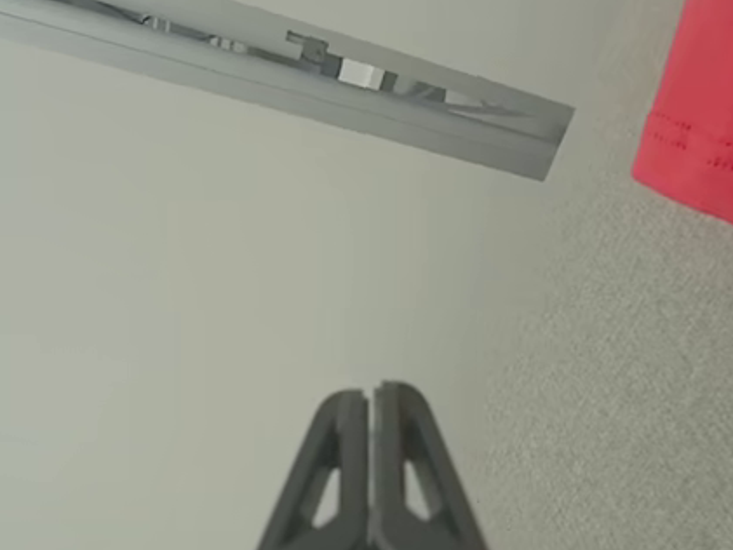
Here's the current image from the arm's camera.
<question>Say the depth of the spot at (185, 4). Measure in centimetres. A rough figure will do. Say it as you would aloud.</question>
<answer>fifty-five centimetres</answer>
<question>Is the spot at (690, 94) more than 11 centimetres from where the picture was taken? Yes or no?</question>
<answer>yes</answer>
<question>How far away does the spot at (714, 124) sit from the point where this was shot? Measure in centimetres. A rough figure will do. Say it as you would aloud.</question>
<answer>nineteen centimetres</answer>
<question>Checking: how far is the spot at (162, 157) from my camera right now? Measure in centimetres. A rough figure will do. Say it as you would aloud.</question>
<answer>sixty centimetres</answer>
<question>Measure how far the spot at (162, 157) and the spot at (714, 124) are from each other. Measure in centimetres. A rough figure will do. Say it as you would aloud.</question>
<answer>forty-six centimetres</answer>
<question>Distance between the spot at (152, 416) and the spot at (185, 4) please
Measure in centimetres. A rough figure will do. Say it as you would aloud.</question>
<answer>thirty-three centimetres</answer>
<question>Checking: how far is the spot at (726, 371) from my camera right now? Measure in centimetres. A rough figure will do. Say it as you would aloud.</question>
<answer>twenty-six centimetres</answer>
